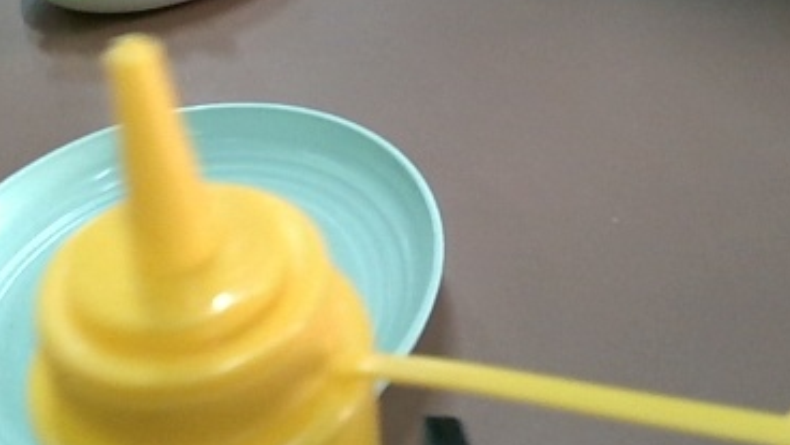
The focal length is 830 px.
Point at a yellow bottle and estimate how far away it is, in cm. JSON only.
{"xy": [205, 415], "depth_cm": 9.4}
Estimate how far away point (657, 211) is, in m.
0.32
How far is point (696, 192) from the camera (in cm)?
32.0
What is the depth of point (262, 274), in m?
0.10
